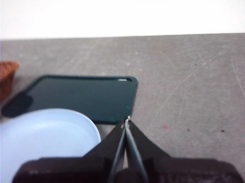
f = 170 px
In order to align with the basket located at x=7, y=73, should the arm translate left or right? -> left
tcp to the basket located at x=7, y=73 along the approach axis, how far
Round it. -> 26 cm
